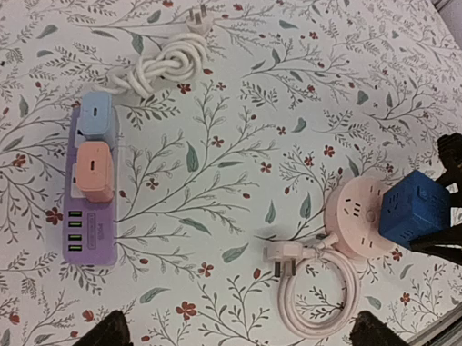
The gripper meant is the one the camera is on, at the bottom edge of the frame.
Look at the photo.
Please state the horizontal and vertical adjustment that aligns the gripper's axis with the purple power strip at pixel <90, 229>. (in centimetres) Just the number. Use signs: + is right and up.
[-13.5, -6.6]

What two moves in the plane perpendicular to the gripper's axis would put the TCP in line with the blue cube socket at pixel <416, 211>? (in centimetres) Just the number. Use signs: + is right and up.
[17.2, -6.1]

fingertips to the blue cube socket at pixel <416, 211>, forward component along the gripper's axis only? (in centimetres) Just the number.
16.8

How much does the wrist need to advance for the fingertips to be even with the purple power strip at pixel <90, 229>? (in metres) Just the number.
0.146

